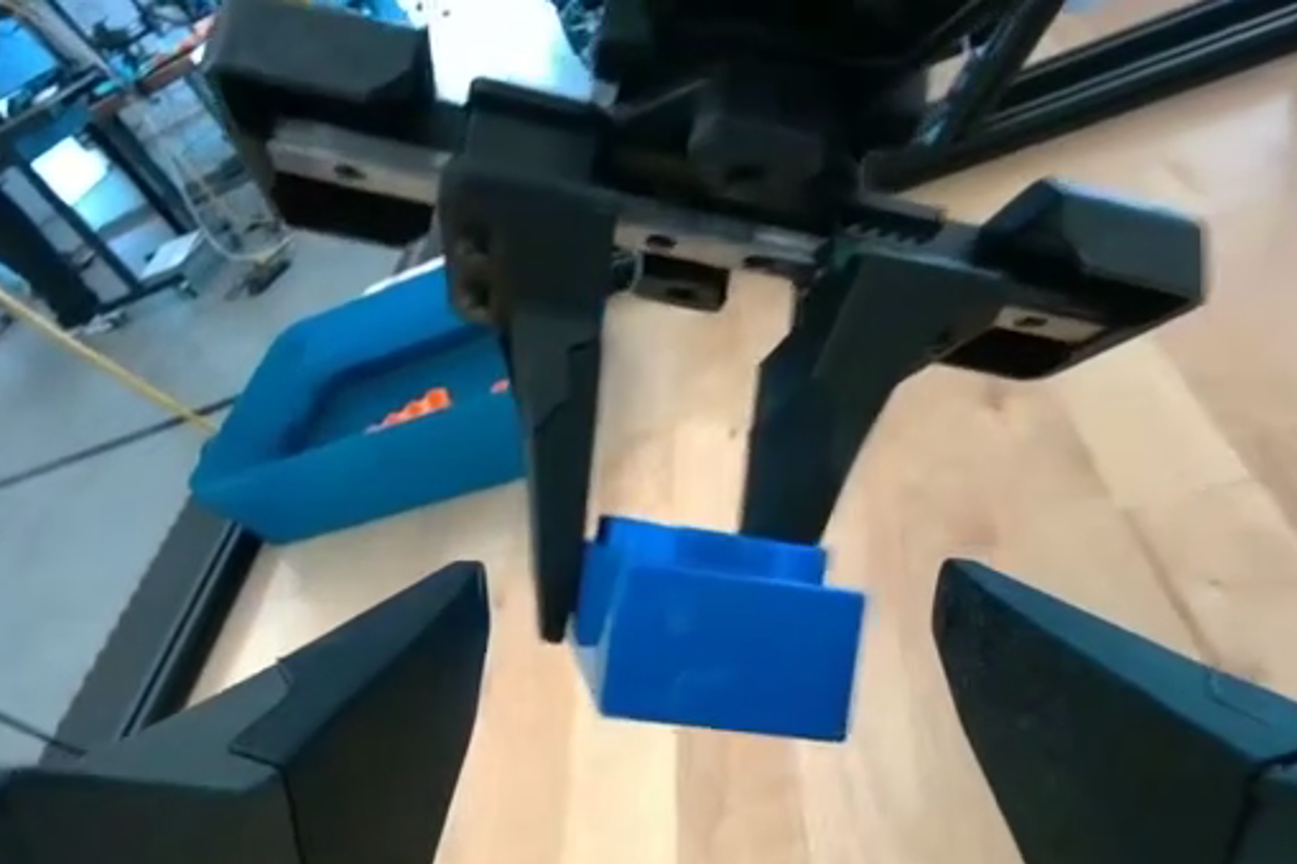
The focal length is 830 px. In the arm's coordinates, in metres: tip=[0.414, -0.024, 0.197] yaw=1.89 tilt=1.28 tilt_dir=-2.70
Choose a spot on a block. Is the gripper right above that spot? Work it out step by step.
Block: pixel (722, 633)
Spot straight below the gripper: (712, 611)
Gap right in the picture: about 0.001 m
Gap up in the picture: about -0.004 m
Picture right, in the arm's axes = (cos(yaw), sin(yaw)) = (cos(1.89), sin(1.89)) = (-0.314, 0.949)
Picture up, in the arm's axes = (-sin(yaw), cos(yaw)) = (-0.949, -0.314)
Move = gap right * picture right + gap up * picture up = 0.001 * (-0.314, 0.949) + (-0.004) * (-0.949, -0.314) = (0.003, 0.002) m
New position = tip + move = (0.414, -0.024) + (0.003, 0.002) = (0.417, -0.022) m
Distance to move = sqrt(0.003^2 + 0.002^2) = 0.004 m
Lined up (within 0.02 m)? 0.004 < 0.02, so yes
